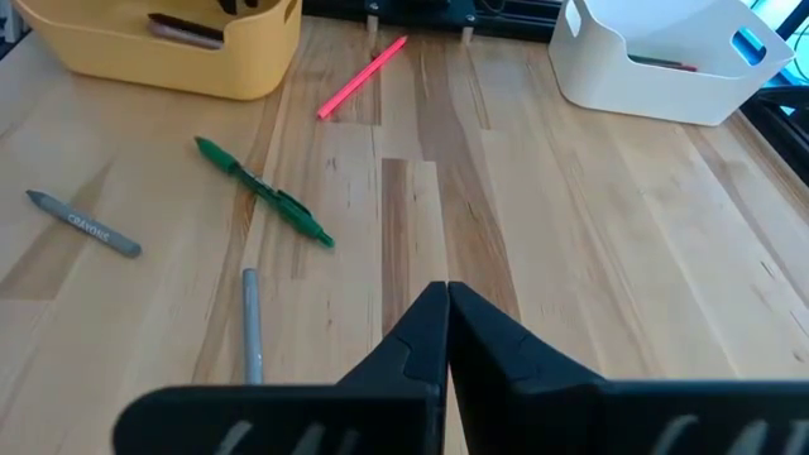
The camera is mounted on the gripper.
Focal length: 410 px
Should the jaws be shifted right to match up with the green pen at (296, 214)? Answer: nope
How far ahead along the tool axis is the green pen from the TCP? In centimeters, please. Answer: 16.2 cm
Tell me the sideways distance I'd have to cover to line up with the grey crayon at (46, 202). In centimeters, please. Answer: 24.1 cm to the left
Tell me how much farther the gripper must advance to line up with the grey crayon at (46, 202). In centimeters, please. Answer: 14.6 cm
